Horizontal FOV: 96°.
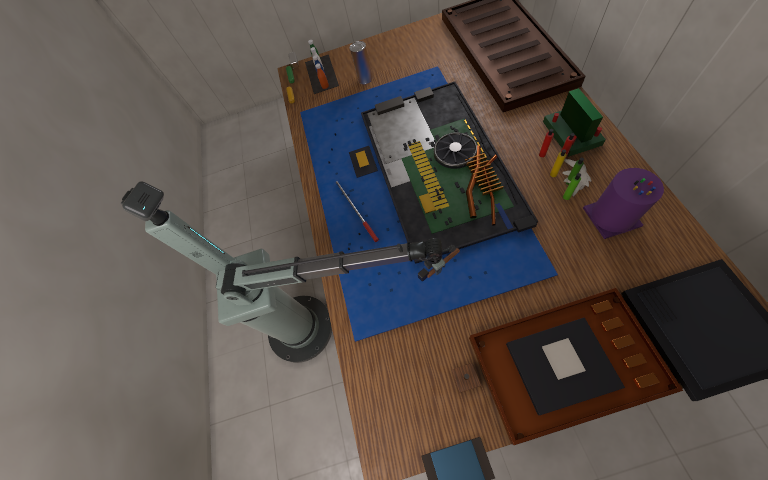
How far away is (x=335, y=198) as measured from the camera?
2106 millimetres

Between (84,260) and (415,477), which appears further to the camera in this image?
(415,477)

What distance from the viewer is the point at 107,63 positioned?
2529 millimetres

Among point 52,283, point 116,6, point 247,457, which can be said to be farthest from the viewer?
point 116,6

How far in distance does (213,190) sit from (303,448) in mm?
2393

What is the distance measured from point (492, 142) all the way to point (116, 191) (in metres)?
2.389

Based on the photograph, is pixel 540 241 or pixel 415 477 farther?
pixel 415 477

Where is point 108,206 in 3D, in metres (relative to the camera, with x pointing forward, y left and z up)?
(2.091, 1.668, 0.203)

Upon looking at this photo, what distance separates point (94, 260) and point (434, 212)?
1869mm

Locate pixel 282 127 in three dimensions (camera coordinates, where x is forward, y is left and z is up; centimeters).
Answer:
(354.7, 104.2, 115.5)

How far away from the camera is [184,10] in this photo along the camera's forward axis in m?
2.842

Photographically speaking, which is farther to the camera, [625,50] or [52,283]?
[625,50]

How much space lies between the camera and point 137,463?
1730 millimetres

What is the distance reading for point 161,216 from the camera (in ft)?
4.541

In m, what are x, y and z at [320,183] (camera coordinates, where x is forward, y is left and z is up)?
(2.177, 0.400, 0.356)

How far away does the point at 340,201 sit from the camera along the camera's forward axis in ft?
6.859

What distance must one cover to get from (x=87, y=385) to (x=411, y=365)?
151.3 cm

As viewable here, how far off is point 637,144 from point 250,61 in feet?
11.342

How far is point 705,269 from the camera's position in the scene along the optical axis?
1.574m

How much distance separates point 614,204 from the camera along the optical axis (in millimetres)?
1590

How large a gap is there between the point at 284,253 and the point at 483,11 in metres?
2.443

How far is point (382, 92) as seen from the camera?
245.9 cm

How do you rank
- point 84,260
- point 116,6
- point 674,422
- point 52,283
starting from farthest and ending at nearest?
1. point 116,6
2. point 674,422
3. point 84,260
4. point 52,283
